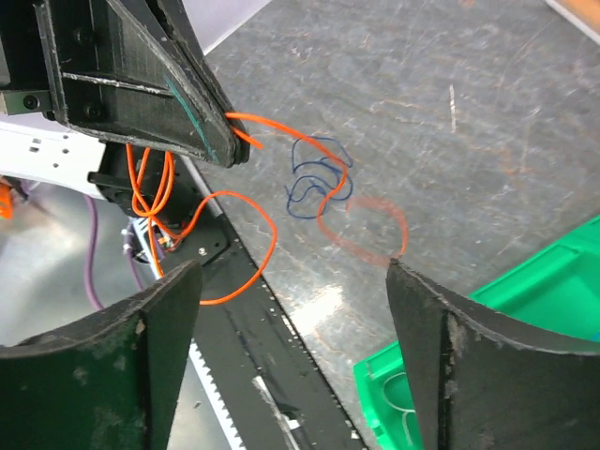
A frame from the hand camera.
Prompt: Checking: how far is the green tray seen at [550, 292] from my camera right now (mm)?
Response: Its depth is about 348 mm.

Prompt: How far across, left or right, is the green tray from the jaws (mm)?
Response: Roughly 246 mm right for the green tray.

